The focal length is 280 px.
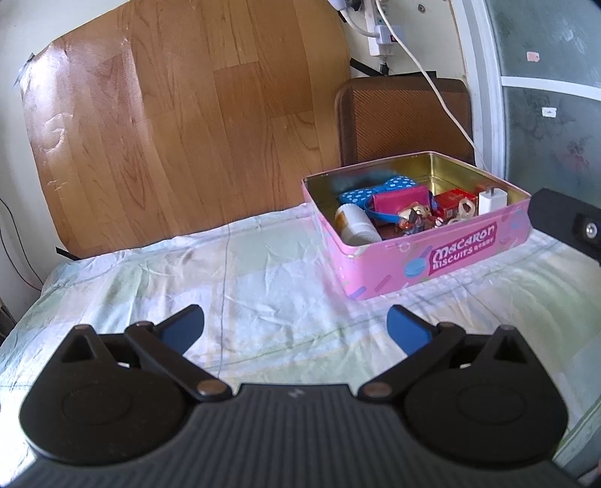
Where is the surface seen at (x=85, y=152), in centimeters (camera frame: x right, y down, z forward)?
(-44.8, -19.4, 45.8)

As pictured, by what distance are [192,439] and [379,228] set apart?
42.1 centimetres

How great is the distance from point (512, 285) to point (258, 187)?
48.9cm

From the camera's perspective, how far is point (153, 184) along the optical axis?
519 millimetres

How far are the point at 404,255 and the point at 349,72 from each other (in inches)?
16.04

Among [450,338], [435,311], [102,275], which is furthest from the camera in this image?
[102,275]

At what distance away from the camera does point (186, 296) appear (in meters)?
0.376

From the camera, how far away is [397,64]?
0.494m

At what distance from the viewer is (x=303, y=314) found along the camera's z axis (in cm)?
30.1

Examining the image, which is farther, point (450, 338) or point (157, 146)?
point (157, 146)

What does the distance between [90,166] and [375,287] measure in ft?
1.956

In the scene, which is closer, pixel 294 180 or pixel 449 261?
pixel 449 261

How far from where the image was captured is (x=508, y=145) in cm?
49.0

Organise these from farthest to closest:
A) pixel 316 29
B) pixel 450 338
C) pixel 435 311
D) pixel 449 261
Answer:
1. pixel 316 29
2. pixel 449 261
3. pixel 435 311
4. pixel 450 338

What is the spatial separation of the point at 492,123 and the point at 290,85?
483 millimetres

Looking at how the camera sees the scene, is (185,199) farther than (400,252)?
Yes

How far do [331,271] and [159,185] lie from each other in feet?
1.293

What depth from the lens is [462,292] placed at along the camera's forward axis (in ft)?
0.881

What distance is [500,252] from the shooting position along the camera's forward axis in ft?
1.010

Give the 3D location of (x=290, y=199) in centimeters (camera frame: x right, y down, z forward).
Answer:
(-0.6, -9.2, 59.7)

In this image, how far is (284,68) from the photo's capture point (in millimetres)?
458

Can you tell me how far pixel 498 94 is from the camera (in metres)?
0.445

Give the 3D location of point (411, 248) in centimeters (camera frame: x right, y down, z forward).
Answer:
(12.6, 0.6, 28.0)
